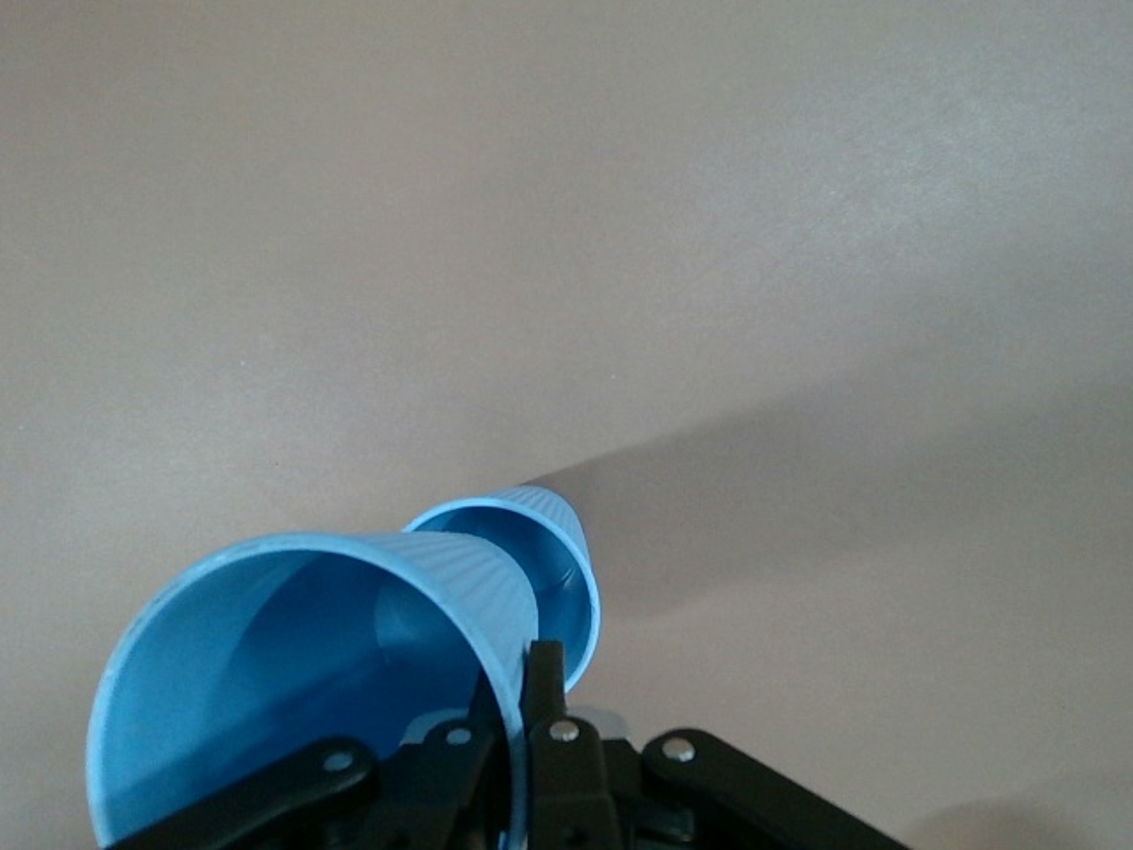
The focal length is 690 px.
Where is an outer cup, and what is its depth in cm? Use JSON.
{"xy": [289, 641], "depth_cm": 18.4}
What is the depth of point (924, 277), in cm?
31.9
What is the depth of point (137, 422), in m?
0.367
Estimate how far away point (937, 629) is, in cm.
33.6
